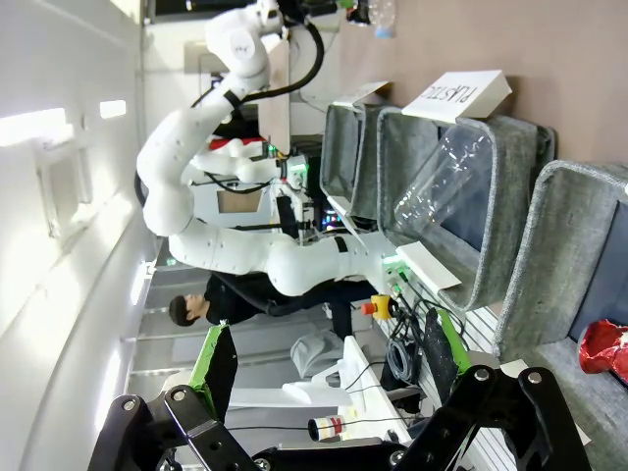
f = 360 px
What distance separates the surface at column 362, row 168 from the camera?
about 2.1ft
What distance separates the surface at column 247, row 352 from the camera?
about 11.4ft
What distance separates the surface at column 27, row 228 from the camera?
about 5.9ft
